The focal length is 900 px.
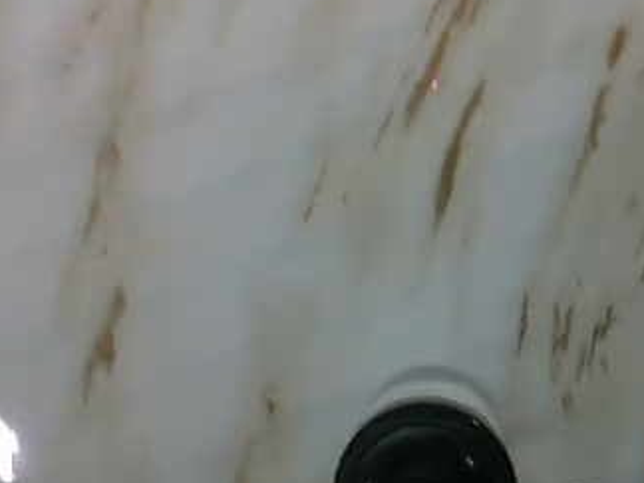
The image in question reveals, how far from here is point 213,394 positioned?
43.2cm

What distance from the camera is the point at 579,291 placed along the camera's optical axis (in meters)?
0.410

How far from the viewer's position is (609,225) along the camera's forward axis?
0.410 meters

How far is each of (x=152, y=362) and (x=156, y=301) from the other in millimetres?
29

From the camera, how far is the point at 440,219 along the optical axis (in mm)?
421

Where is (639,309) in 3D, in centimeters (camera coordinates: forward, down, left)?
(40.6, 3.2, -14.8)

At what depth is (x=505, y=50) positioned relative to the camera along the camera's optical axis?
1.378 ft

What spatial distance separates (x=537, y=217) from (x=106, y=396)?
219 mm

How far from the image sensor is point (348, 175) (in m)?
0.428

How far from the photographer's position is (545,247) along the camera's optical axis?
1.356ft

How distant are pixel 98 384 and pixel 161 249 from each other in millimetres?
70

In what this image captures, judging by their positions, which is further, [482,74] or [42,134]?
[42,134]

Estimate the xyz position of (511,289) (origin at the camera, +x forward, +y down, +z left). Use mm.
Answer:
(415, 22, -89)

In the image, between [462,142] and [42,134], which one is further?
[42,134]

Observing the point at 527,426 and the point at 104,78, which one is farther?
the point at 104,78

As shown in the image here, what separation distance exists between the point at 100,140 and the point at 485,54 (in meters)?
0.187

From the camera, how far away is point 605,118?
412 mm

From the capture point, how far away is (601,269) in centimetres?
40.9

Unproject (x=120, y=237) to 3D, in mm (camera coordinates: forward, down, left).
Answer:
(441, -2, 94)

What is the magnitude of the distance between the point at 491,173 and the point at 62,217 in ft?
0.667

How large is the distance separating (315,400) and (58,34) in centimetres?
21.1
